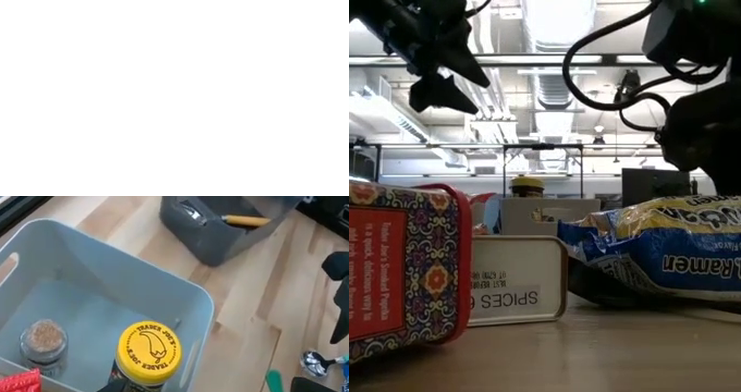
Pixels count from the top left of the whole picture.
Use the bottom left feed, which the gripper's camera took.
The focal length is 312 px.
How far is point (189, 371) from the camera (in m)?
0.290
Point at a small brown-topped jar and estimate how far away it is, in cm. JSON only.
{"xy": [43, 340], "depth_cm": 26.0}
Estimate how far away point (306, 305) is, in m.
0.466
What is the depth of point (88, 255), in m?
0.318
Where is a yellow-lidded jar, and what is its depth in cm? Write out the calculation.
Position in the image: (148, 354)
Edges: (117, 346), (167, 380)
Size in the image = √((167 − 117)² + (380 − 346)²) = 60 px
Actual size ≈ 4.4 cm
Depth = focal length × actual size ÷ size in the image = 312 × 4.4 ÷ 60 = 22.9 cm
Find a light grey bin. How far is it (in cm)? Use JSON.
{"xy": [190, 296], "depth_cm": 31.9}
